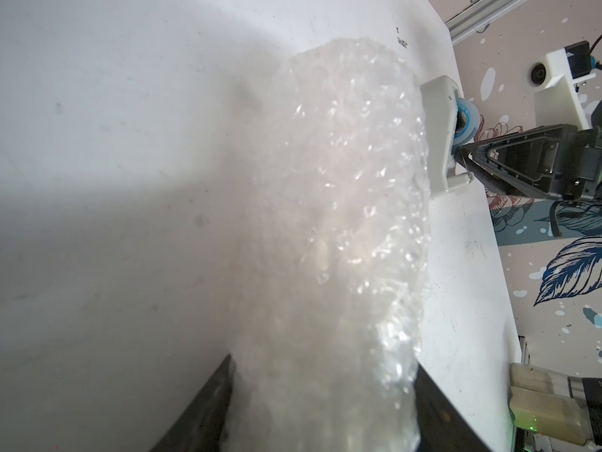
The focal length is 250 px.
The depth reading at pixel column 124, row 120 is 3.5 inches.
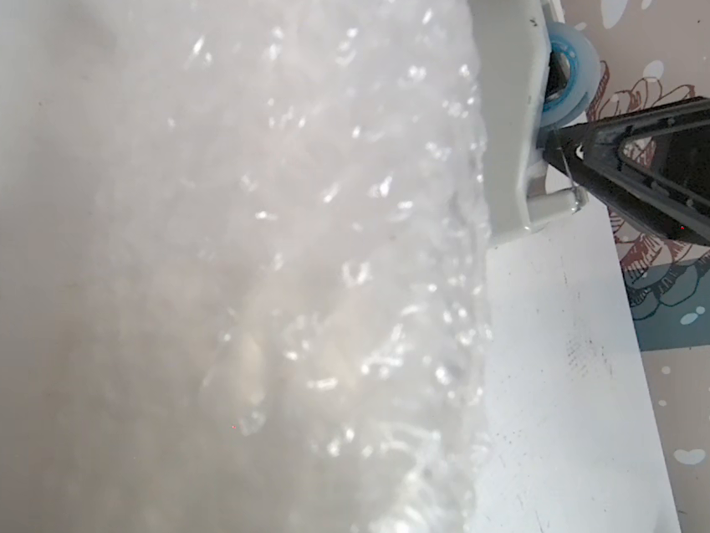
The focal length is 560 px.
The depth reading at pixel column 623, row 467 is 19.2 inches.
